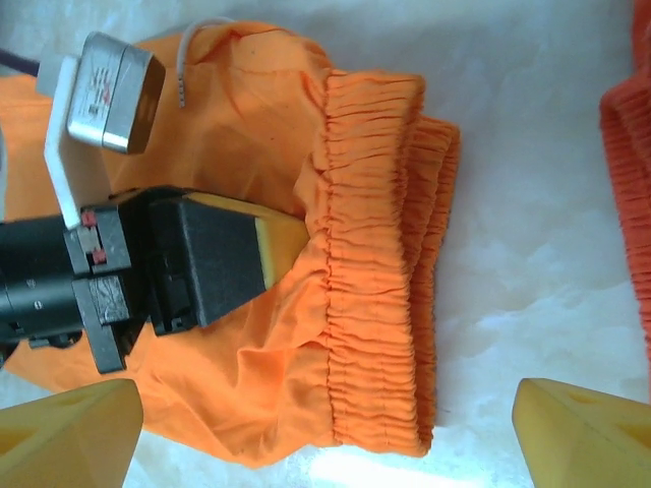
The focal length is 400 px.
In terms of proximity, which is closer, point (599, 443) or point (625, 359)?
point (599, 443)

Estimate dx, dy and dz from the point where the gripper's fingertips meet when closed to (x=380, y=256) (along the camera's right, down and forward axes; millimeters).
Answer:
(22, -32, 68)

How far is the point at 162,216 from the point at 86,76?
6.1 cm

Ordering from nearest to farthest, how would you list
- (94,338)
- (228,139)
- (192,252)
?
1. (94,338)
2. (192,252)
3. (228,139)

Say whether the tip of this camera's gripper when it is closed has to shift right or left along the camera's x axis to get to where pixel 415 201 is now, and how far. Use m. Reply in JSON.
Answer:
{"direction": "right", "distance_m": 0.037}

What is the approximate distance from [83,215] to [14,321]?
0.06 m

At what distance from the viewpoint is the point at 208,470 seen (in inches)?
10.45

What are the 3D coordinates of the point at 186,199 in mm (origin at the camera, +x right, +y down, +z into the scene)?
(-62, -22, 179)

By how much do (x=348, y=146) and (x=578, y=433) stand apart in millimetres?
126

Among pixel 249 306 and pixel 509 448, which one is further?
pixel 249 306

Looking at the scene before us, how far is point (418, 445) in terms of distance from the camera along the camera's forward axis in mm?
164

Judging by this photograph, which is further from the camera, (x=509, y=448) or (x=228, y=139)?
(x=228, y=139)

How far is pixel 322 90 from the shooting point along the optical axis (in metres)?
0.17

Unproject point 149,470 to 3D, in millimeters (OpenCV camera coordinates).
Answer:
(-134, 168, 300)

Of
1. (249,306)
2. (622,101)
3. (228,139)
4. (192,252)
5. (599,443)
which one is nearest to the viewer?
(599,443)

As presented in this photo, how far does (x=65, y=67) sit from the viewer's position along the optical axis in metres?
0.15

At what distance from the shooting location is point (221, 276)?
0.18 meters

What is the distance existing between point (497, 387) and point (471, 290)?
0.04 m

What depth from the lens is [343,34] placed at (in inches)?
8.71

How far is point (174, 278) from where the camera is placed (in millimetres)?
180

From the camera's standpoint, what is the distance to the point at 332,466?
213 millimetres

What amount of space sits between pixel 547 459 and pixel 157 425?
24.0 cm

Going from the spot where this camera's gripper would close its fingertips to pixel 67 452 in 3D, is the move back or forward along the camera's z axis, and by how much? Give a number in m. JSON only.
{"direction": "back", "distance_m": 0.025}

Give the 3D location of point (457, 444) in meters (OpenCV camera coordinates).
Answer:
(0.059, 0.088, 0.178)

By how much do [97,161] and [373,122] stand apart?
12.4 cm

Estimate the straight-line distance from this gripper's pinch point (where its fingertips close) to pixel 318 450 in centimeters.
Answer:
14.6

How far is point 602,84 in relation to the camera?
154mm
